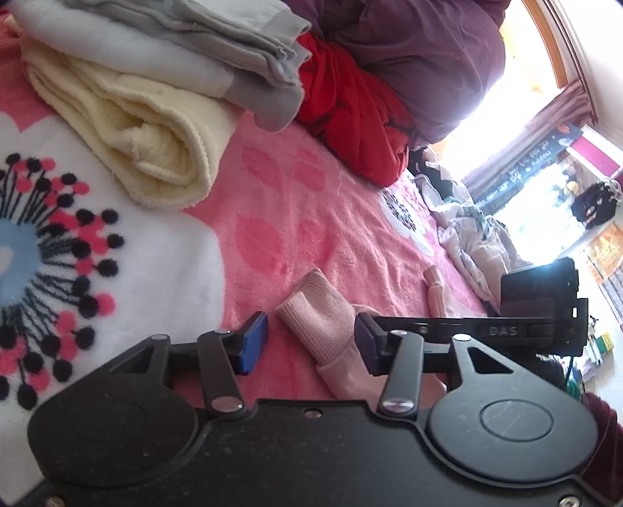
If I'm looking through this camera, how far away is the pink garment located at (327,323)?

16.6 cm.

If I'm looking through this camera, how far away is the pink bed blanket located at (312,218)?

26.0 cm.

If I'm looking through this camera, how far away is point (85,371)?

7.5 cm.

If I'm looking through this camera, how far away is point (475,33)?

35.3 cm.

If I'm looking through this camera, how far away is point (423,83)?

41.5 cm.

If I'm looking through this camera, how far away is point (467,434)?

4.7 cm.

